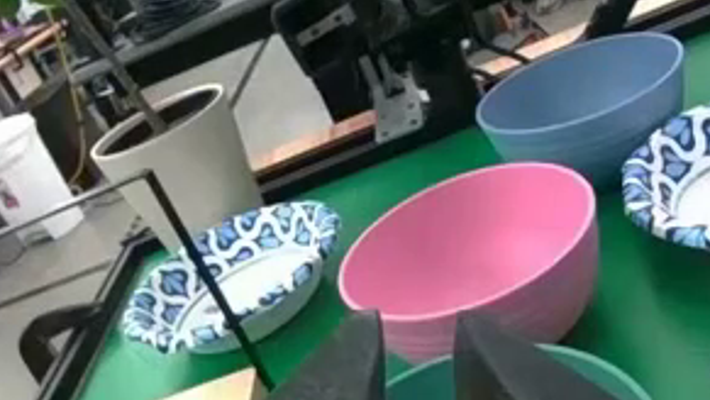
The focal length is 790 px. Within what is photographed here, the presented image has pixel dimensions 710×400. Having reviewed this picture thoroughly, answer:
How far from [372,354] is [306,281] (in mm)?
479

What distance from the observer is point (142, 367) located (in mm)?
626

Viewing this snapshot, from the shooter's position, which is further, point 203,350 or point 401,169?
point 401,169

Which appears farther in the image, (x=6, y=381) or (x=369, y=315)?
(x=6, y=381)

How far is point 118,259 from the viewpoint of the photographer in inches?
32.54

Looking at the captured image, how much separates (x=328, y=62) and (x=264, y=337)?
0.700 ft

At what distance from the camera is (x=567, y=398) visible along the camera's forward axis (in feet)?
0.256

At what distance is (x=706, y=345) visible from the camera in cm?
40.1

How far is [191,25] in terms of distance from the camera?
118.4 cm

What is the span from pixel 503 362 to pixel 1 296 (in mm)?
4050

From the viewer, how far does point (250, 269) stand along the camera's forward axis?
67.7cm

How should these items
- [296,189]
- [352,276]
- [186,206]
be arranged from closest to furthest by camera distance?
[352,276]
[186,206]
[296,189]

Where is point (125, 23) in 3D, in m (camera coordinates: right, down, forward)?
(-0.390, -0.300, 1.338)

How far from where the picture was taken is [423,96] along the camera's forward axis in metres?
0.795

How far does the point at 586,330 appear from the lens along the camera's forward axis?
0.449 meters

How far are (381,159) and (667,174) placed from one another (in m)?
0.337

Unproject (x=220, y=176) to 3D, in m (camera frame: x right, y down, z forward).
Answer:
(-0.121, -0.021, 0.711)

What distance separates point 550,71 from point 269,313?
0.970 ft

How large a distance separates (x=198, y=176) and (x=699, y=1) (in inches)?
20.12

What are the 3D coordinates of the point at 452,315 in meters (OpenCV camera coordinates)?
(0.047, 0.056, 0.383)

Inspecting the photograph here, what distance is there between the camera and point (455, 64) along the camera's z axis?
760 millimetres

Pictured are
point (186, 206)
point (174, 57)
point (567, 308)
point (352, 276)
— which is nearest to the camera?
point (567, 308)

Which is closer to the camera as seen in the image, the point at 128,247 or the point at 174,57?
the point at 128,247
